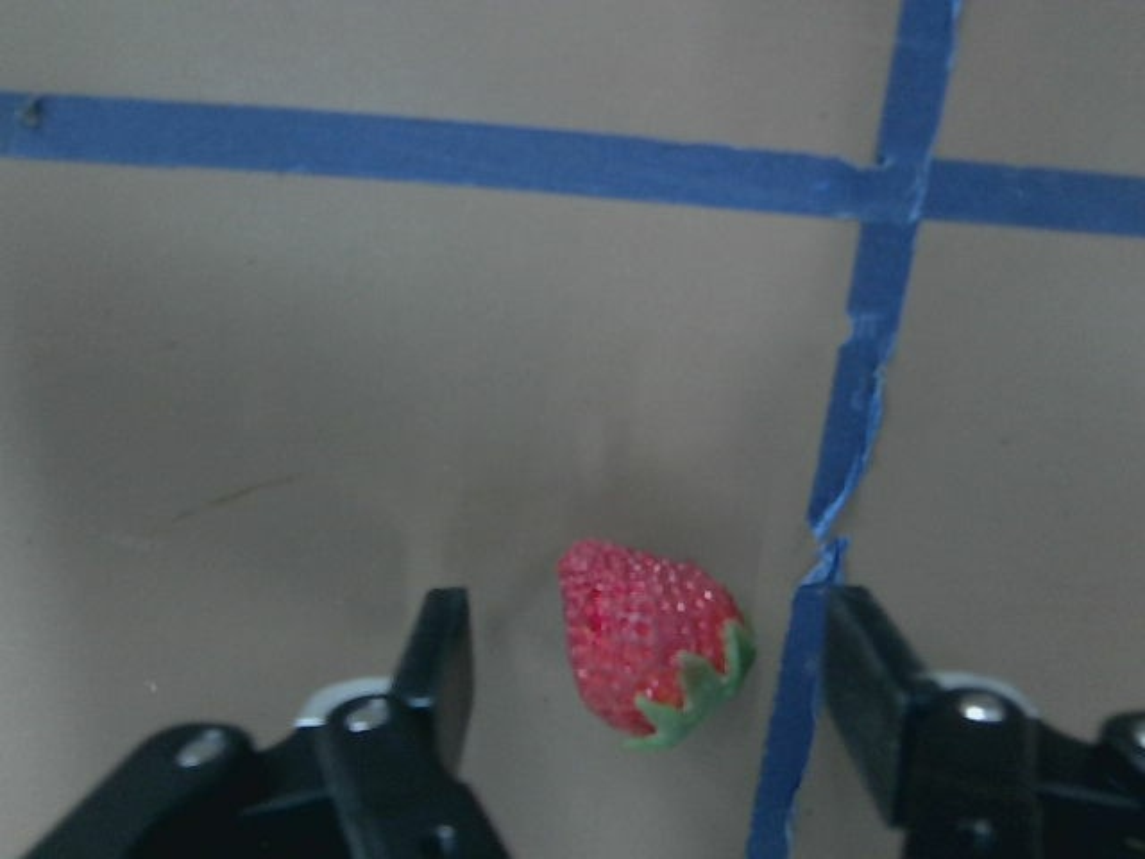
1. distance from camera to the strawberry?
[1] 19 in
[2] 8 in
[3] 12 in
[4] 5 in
4
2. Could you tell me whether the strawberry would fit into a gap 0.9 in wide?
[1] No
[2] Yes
1
